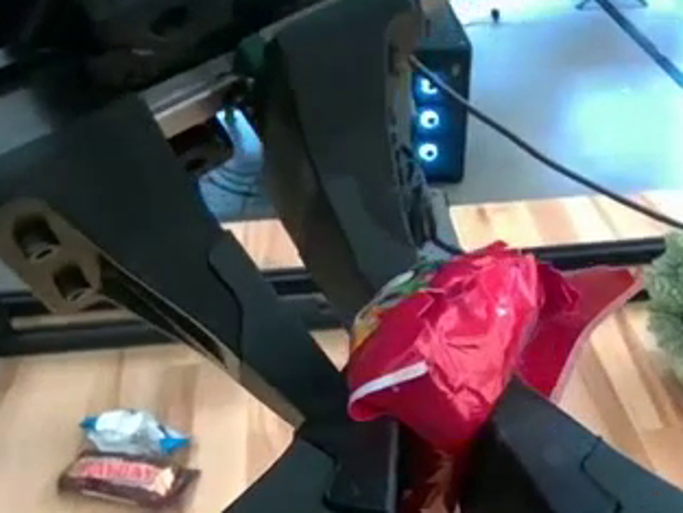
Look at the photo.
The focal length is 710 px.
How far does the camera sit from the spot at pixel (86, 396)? The estimated depth of the spot at pixel (86, 396) from the camera is 24.0 in.
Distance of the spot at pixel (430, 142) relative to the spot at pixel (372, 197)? A straight line from the spot at pixel (372, 197) to the spot at pixel (430, 142) would be 87.5 in long.
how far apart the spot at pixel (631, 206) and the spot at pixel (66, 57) The actual distance between the spot at pixel (631, 206) and the spot at pixel (66, 57) is close to 29.5 in.
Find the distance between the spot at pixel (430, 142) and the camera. Seen from the camera, the spot at pixel (430, 142) lies at a depth of 90.3 in.
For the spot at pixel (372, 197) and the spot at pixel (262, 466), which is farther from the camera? Seen from the camera, of the spot at pixel (372, 197) and the spot at pixel (262, 466) the further one is the spot at pixel (262, 466).
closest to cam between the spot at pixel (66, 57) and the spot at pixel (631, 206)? Of the spot at pixel (631, 206) and the spot at pixel (66, 57), the one nearer the lens is the spot at pixel (66, 57).
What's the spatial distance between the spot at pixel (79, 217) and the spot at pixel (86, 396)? A straight line from the spot at pixel (79, 217) to the spot at pixel (86, 396) would be 21.6 in long.
